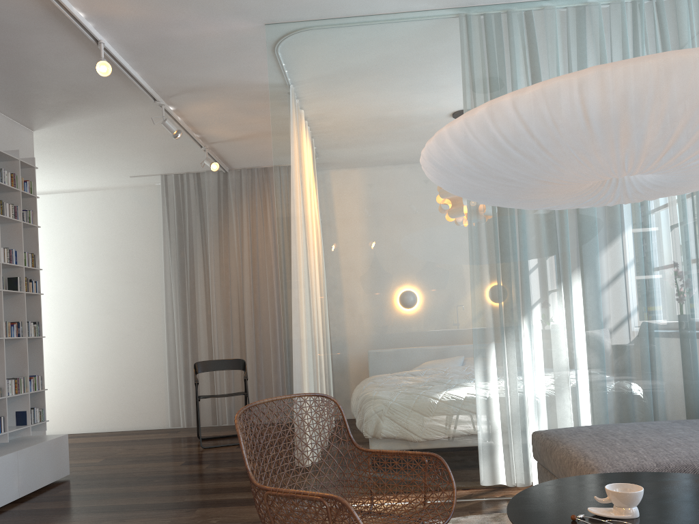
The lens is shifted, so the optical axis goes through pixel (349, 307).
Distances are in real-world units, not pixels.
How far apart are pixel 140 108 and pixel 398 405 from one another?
308 cm

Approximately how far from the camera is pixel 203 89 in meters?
4.36

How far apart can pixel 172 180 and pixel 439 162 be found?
16.4 feet

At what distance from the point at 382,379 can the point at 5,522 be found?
2.32 m

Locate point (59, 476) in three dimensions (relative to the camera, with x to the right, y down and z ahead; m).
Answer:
(-2.13, 1.24, 4.43)

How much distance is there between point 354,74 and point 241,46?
81 cm

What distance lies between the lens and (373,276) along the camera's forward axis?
3.42 meters

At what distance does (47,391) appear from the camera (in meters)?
6.87

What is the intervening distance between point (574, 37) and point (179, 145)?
359 centimetres

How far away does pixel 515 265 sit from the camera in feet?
11.1

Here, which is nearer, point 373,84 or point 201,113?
point 373,84

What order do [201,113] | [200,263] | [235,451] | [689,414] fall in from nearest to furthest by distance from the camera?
[689,414] < [201,113] < [235,451] < [200,263]

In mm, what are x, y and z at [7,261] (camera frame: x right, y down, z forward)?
(-2385, -319, 4213)

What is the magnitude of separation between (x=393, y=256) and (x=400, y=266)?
67mm

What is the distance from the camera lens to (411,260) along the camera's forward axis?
341 centimetres

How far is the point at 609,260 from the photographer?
3357 mm

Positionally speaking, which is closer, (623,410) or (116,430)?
(623,410)

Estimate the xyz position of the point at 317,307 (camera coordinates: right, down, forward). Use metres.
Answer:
(-0.18, 0.00, 3.43)

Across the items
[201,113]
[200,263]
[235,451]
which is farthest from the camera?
[200,263]

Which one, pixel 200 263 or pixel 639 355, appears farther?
pixel 200 263

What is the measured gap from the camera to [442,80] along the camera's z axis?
135 inches

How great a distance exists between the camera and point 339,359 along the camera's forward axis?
342 centimetres

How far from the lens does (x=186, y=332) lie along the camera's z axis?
643 centimetres
